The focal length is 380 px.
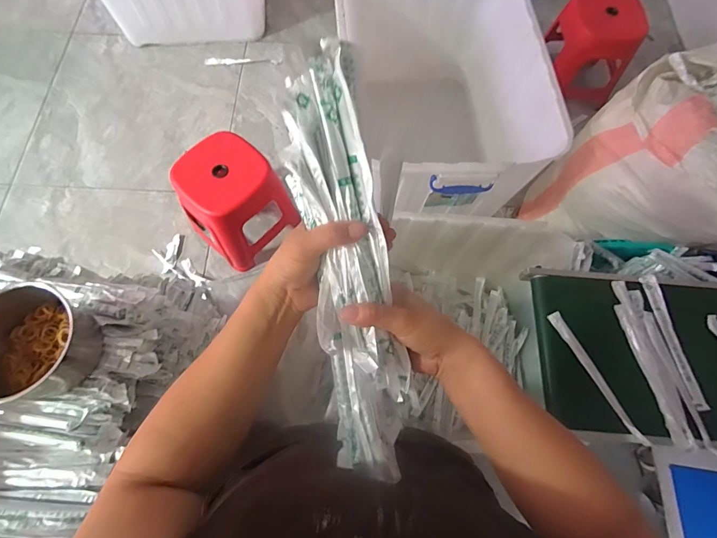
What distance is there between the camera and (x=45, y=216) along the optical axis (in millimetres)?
1383

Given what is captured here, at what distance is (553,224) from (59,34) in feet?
7.172

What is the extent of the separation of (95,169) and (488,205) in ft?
4.719

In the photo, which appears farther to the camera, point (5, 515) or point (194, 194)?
point (194, 194)

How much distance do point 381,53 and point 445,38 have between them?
0.247 m

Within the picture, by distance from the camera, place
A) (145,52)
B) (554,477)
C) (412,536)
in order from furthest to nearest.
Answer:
(145,52) > (554,477) > (412,536)

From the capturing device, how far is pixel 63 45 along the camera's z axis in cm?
163.1

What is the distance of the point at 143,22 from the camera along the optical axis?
5.025 ft

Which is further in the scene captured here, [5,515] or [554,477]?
[5,515]

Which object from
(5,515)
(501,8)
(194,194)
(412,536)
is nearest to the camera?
(412,536)

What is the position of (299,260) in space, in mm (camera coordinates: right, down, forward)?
(-49, -7, 316)

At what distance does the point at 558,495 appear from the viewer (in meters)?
0.292

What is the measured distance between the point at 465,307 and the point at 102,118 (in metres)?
1.598

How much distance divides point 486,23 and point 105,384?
1502mm

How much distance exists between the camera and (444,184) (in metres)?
0.998

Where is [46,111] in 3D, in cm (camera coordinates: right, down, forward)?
(-126.1, -63.6, 151.6)

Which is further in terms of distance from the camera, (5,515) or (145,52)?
(145,52)

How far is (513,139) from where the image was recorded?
1.208m

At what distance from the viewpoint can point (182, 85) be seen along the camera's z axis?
5.157ft

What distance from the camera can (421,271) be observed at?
3.962 ft

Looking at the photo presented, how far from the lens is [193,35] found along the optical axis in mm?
1623

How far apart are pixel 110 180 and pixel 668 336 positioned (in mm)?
1759

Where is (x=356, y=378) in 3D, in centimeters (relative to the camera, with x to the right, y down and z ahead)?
(-0.2, 9.6, 33.4)
